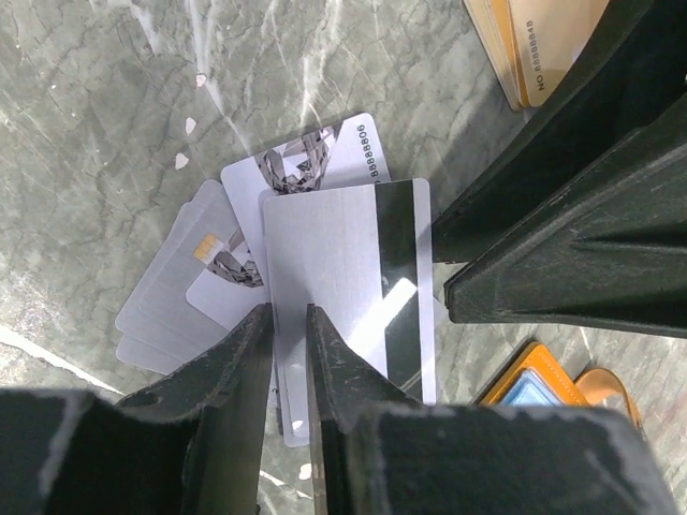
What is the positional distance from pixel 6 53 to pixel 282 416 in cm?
13.6

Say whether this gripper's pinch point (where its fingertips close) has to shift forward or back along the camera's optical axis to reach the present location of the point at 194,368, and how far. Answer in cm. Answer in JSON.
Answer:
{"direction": "back", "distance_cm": 6.0}

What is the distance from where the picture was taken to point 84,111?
4.77 inches

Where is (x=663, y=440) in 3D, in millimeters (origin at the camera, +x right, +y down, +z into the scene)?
(179, 103, 271)

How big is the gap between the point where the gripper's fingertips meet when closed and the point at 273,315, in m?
0.005

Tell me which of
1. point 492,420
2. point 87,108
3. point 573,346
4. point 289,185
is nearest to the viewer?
point 492,420

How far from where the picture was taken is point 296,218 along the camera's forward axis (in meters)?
0.147

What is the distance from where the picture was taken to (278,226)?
14.5cm

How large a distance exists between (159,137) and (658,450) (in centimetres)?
30.5

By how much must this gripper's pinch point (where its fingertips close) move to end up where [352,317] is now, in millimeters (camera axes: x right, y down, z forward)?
(21, 2, 11)

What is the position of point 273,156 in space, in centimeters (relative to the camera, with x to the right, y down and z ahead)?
(-2.2, -3.2, 14.4)

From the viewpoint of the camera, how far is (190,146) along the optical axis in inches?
5.31

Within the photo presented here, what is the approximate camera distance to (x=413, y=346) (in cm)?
17.0

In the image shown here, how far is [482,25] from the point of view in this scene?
167 mm

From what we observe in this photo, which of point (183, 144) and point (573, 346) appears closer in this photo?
point (183, 144)

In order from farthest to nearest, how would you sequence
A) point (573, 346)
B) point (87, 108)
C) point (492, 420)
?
point (573, 346), point (87, 108), point (492, 420)

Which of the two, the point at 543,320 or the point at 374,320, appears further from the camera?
the point at 374,320

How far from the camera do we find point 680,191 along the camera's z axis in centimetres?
11.2

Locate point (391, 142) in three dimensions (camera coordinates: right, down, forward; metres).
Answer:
(0.016, -0.040, 0.163)

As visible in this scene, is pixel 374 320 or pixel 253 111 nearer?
pixel 253 111

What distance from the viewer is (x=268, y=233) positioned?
14.5 centimetres

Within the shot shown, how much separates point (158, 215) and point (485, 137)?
0.401 feet

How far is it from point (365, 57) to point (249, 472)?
0.419 feet

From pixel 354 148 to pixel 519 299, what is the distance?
0.070 metres

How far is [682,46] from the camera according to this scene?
0.133 metres

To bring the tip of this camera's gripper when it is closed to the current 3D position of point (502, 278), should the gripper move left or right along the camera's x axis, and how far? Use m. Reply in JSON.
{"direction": "right", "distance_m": 0.060}

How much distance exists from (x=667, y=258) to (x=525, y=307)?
35 mm
